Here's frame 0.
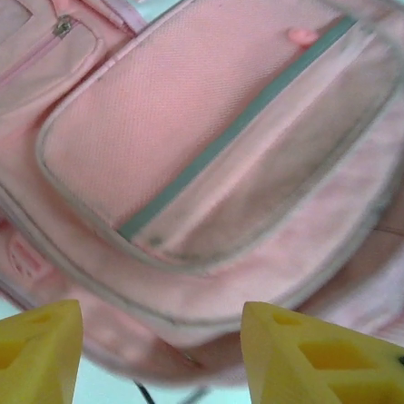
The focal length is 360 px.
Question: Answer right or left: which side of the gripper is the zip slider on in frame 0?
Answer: Left

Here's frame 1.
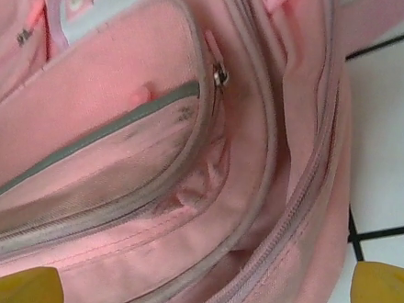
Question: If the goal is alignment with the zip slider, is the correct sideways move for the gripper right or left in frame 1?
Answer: Left

